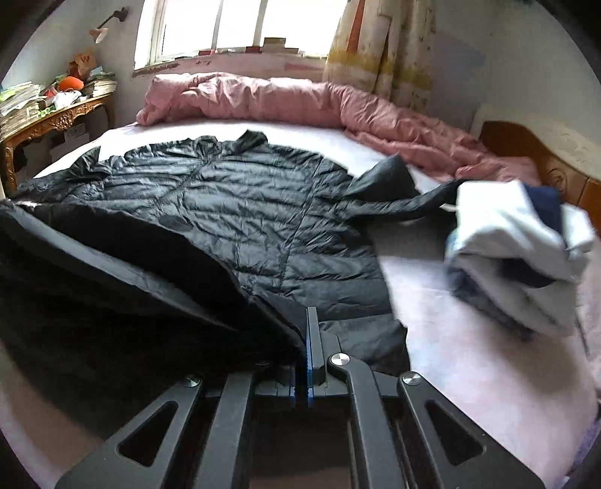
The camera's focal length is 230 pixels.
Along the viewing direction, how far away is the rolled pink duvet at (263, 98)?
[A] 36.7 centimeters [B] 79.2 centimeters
[B] 79.2 centimeters
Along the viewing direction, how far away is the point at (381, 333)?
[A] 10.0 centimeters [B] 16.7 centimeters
[B] 16.7 centimeters
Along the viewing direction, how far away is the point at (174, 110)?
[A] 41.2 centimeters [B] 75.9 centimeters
[B] 75.9 centimeters
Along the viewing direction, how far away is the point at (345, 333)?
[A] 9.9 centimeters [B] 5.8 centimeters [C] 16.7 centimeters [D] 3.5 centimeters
[C] 16.7 centimeters
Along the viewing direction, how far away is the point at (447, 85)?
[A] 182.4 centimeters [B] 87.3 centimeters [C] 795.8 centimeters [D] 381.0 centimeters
[B] 87.3 centimeters
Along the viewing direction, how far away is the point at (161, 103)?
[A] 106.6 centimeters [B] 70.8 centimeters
[B] 70.8 centimeters
